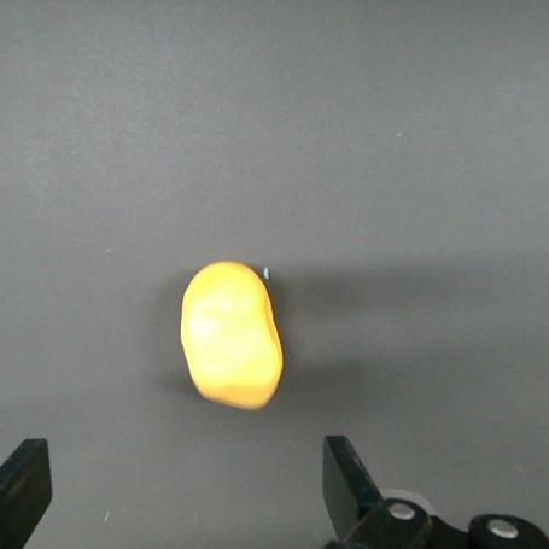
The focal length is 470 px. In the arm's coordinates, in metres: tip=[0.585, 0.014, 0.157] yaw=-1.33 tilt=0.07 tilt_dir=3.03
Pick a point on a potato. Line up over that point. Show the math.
Potato: at (232, 334)
Going straight down, the gripper lands at: (204, 367)
Gap right in the picture ≈ 0.017 m
Gap up in the picture ≈ 0.019 m
Picture right, in the arm's axes = (cos(yaw), sin(yaw)) = (cos(-1.33), sin(-1.33)) = (0.238, -0.971)
Picture up, in the arm's axes = (-sin(yaw), cos(yaw)) = (0.971, 0.238)
Move = gap right · picture right + gap up · picture up = 0.017 · (0.238, -0.971) + 0.019 · (0.971, 0.238) = (0.022, -0.012) m
New position = tip + move = (0.585, 0.014) + (0.022, -0.012) = (0.607, 0.002) m
Distance to move = √(0.022² + (-0.012)²) = 0.025 m
Lined up already (within 0.02 m)? 0.025 ≥ 0.02, so no
